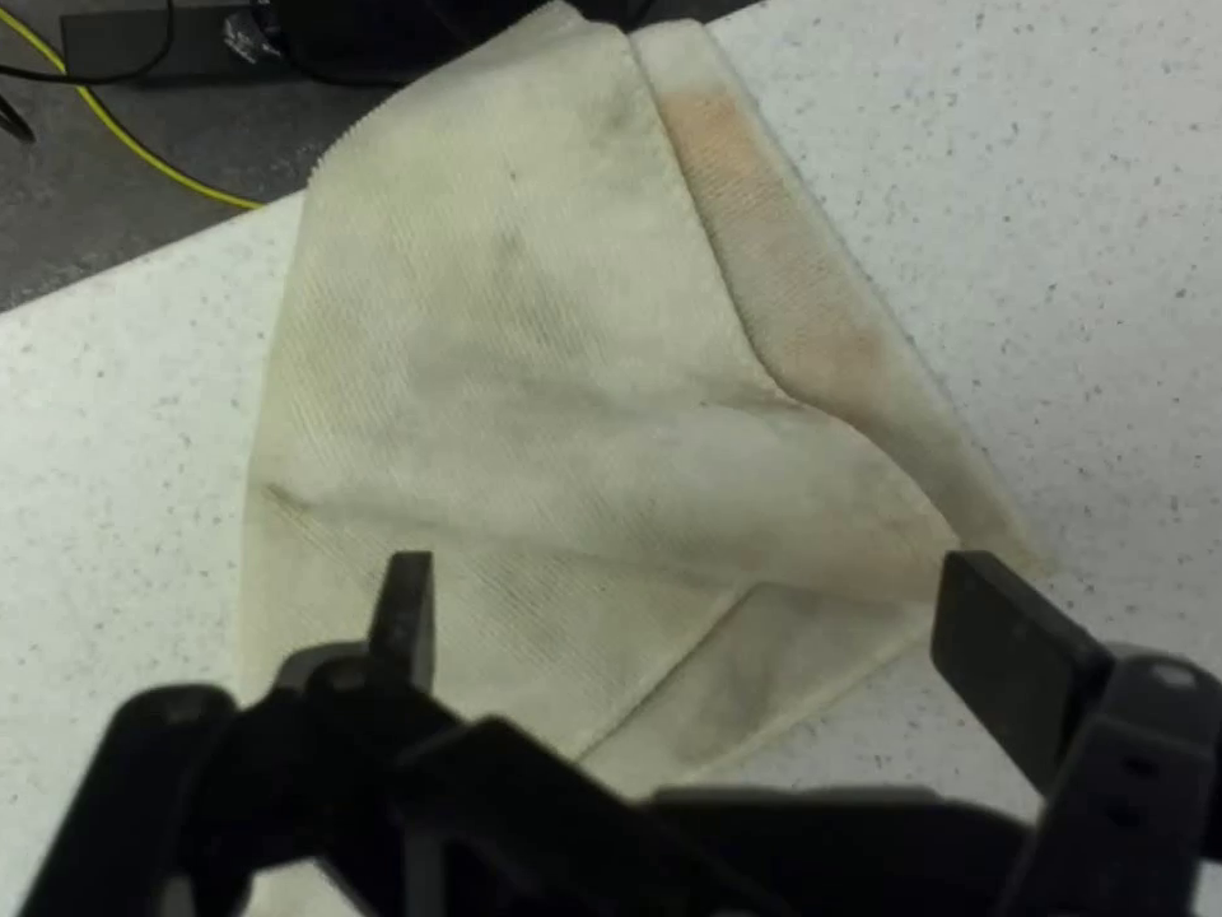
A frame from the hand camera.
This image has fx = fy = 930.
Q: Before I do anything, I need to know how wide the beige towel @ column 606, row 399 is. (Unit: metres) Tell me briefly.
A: About 0.198 m across.
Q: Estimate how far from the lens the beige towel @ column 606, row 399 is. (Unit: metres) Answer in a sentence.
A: That's 0.259 m.
